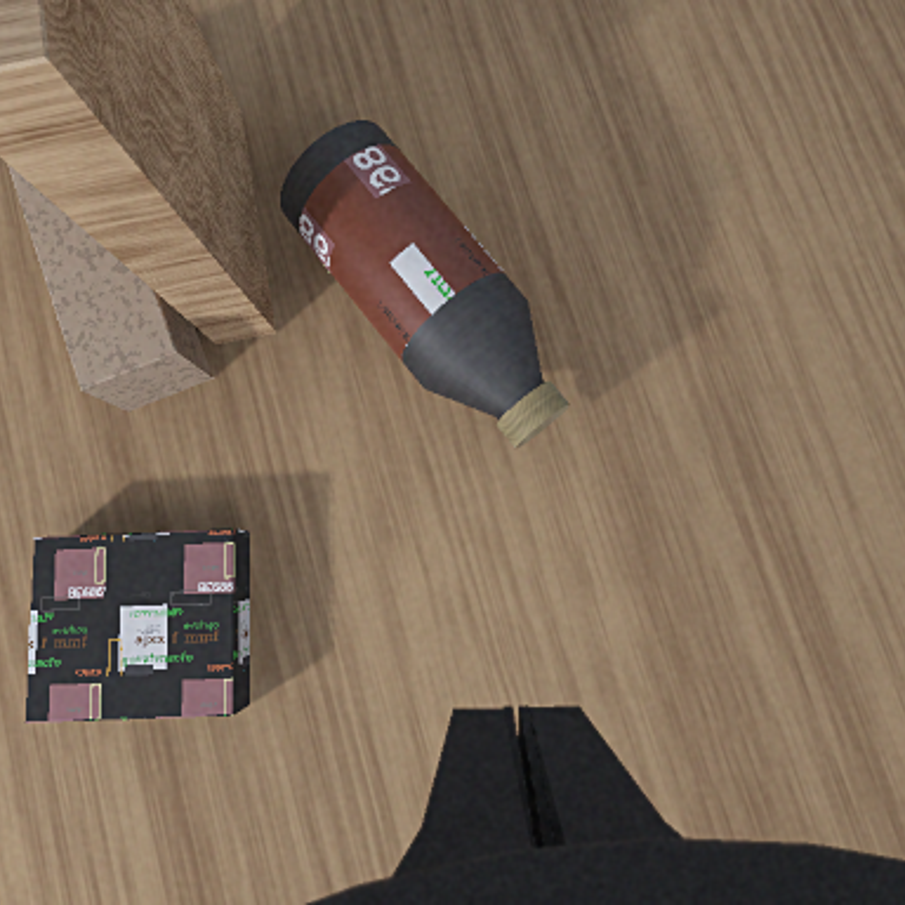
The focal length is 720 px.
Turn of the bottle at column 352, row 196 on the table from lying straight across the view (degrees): 52
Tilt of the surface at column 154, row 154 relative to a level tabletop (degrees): 90
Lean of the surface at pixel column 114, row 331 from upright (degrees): 90
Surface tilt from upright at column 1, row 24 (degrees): 90
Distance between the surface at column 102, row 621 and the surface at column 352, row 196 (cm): 20.9
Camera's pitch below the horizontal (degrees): 81
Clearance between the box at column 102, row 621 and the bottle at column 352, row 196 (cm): 10.3
